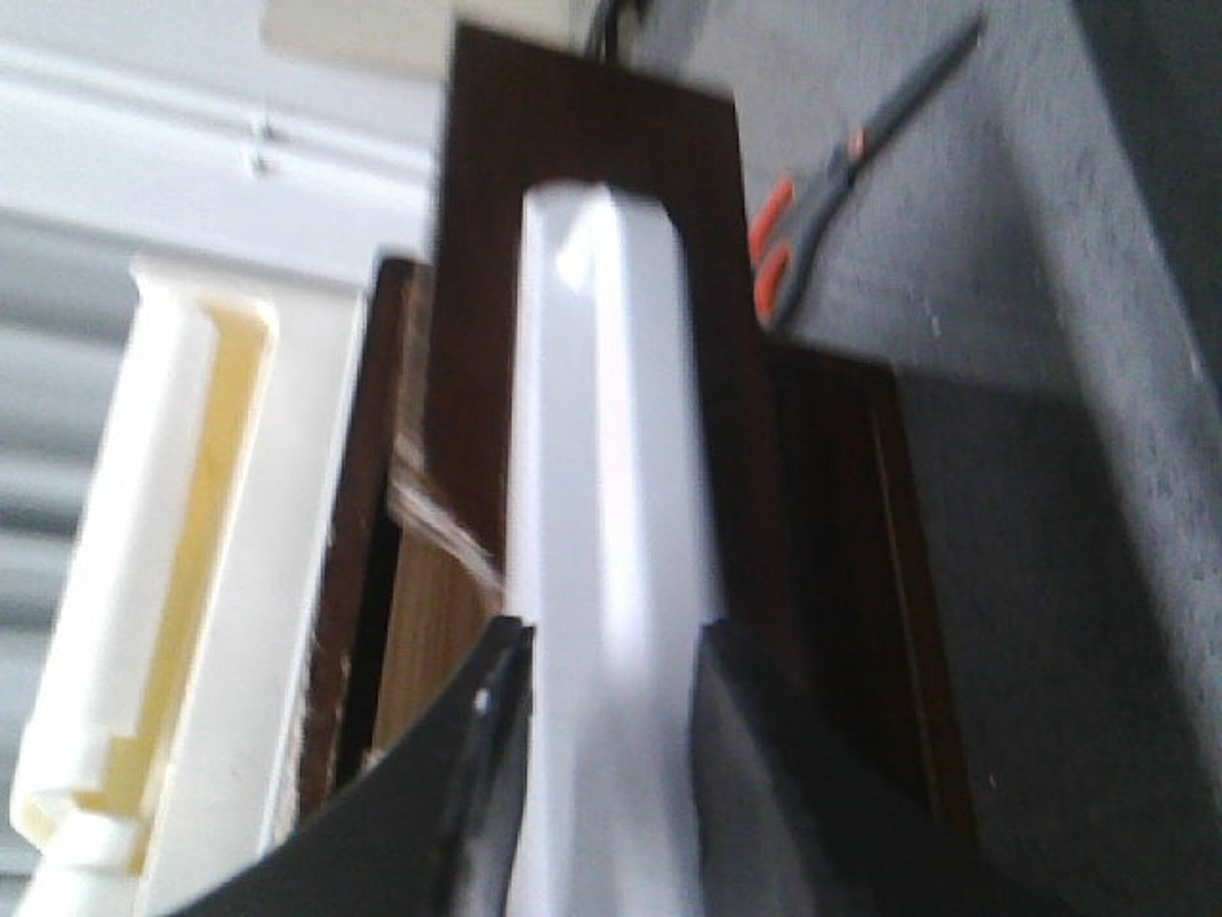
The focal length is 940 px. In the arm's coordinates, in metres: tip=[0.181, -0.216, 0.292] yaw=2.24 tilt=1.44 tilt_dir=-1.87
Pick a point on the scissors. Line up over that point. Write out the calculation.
Scissors: at (791, 224)
Where the gripper would land: (608, 688)
Error right in the picture ≈ -0.198 m, after correcting for the viewing angle (in raw pixels, the point is right of the landing spot)
Error up in the picture ≈ 0.321 m
Picture right, in the arm's axes = (cos(yaw), sin(yaw)) = (cos(2.24), sin(2.24)) = (-0.620, 0.784)
Picture up, in the arm's axes = (-sin(yaw), cos(yaw)) = (-0.784, -0.620)
Move = error right × picture right + error up × picture up = -0.198 × (-0.620, 0.784) + 0.321 × (-0.784, -0.620) = (-0.129, -0.354) m
New position = tip + move = (0.181, -0.216) + (-0.129, -0.354) = (0.052, -0.570) m
Length of the move = √((-0.129)² + (-0.354)²) = 0.377 m
Already lined up (within 0.02 m)? 0.377 ≥ 0.02, so no
